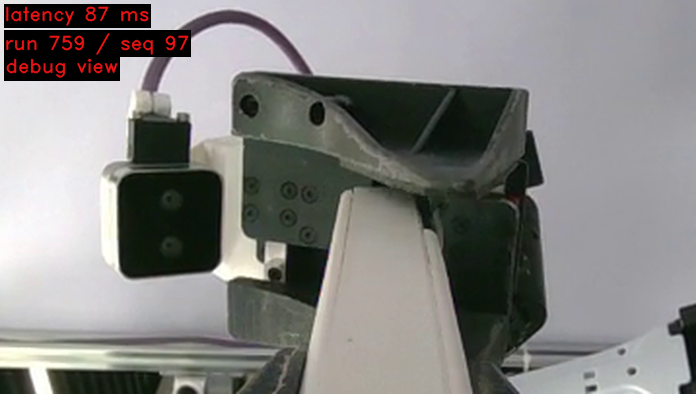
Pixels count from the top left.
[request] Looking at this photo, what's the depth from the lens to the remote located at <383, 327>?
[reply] The camera is 5.5 inches from the remote located at <383, 327>.
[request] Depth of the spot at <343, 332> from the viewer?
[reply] It's roughly 5.4 inches from the lens.
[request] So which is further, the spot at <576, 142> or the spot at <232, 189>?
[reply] It would be the spot at <576, 142>.
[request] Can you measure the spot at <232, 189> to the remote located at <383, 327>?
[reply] 7.8 inches
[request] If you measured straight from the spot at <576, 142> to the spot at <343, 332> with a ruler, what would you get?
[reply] Looks like 27.3 inches.
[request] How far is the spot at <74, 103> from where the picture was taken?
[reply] Somewhere near 31.7 inches.
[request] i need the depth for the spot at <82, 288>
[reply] 36.0 inches from the camera.
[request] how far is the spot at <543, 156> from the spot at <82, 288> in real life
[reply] Estimated: 19.8 inches.
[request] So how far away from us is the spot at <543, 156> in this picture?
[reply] Close to 31.5 inches.
